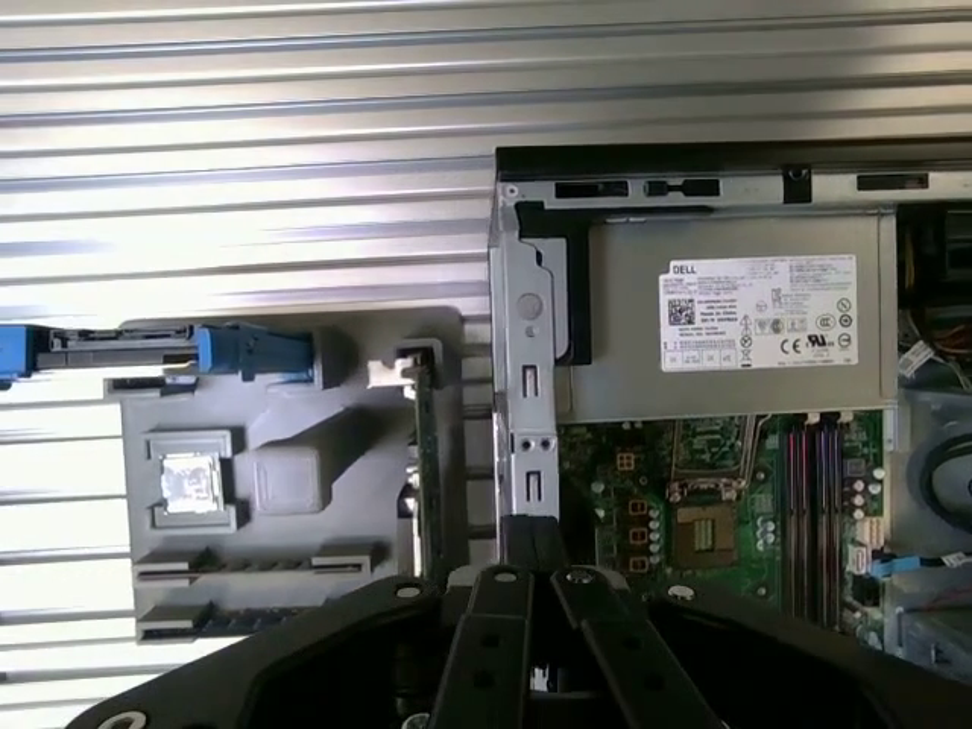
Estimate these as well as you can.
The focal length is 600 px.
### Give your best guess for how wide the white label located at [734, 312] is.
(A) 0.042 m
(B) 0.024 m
A

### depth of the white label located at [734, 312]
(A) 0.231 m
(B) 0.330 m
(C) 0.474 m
A

